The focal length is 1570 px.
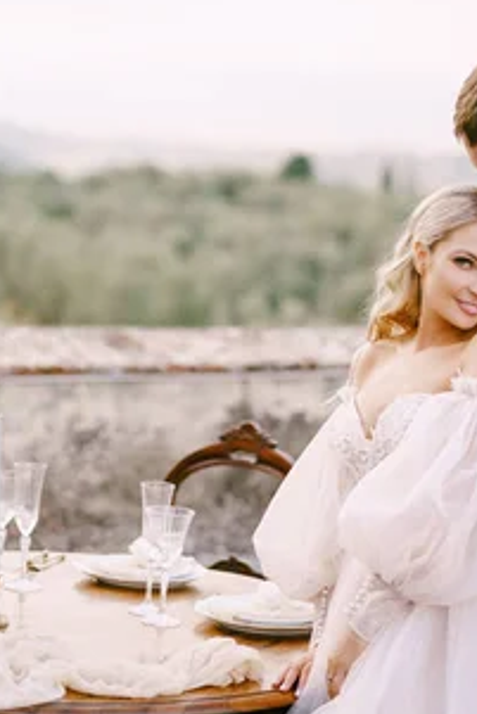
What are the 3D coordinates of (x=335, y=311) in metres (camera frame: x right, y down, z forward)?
(1.06, -0.49, 17.13)

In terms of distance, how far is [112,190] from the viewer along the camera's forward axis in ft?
61.5

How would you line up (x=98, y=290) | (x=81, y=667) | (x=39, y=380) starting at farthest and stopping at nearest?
(x=98, y=290) → (x=39, y=380) → (x=81, y=667)

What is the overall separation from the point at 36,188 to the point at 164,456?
1300 centimetres

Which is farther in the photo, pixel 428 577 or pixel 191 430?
pixel 191 430

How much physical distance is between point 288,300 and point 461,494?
1504 cm

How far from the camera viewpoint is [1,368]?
5.53 meters

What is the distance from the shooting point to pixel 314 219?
62.6 feet

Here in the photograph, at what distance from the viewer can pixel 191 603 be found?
299cm

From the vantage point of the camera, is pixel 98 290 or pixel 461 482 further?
pixel 98 290

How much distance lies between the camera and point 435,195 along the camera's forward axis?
2.71 meters

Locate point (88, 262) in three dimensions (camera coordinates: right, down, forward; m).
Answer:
(-1.62, -1.03, 16.98)

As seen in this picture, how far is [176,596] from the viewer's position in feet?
10.0

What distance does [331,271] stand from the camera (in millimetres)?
18130

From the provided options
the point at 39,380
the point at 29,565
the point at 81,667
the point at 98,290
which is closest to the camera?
the point at 81,667

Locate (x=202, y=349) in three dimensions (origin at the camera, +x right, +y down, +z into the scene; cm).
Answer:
(-14, -3, 605)

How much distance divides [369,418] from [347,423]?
0.04m

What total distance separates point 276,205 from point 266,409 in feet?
45.9

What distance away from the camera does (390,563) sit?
2484 millimetres

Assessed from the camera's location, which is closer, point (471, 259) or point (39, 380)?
point (471, 259)

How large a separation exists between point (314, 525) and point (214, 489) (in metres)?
3.14

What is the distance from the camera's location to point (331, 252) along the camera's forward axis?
18.4 metres

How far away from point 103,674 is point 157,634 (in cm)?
30
